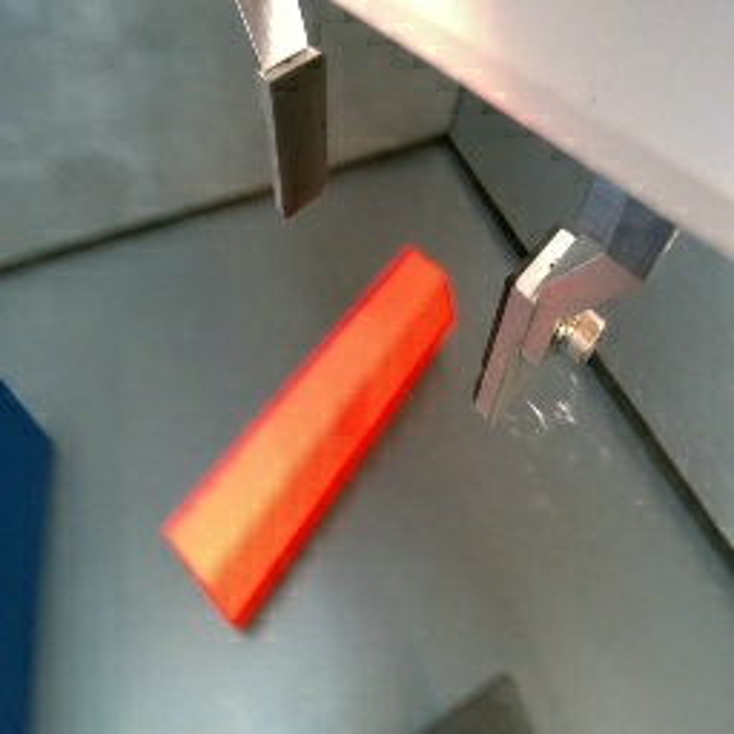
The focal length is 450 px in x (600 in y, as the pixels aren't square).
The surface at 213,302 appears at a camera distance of 25.8 centimeters.
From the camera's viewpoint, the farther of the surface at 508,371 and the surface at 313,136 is the surface at 313,136.
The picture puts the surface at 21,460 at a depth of 18.5 centimeters.
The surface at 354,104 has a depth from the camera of 30.3 centimeters.
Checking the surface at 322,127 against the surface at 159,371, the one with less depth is the surface at 322,127.
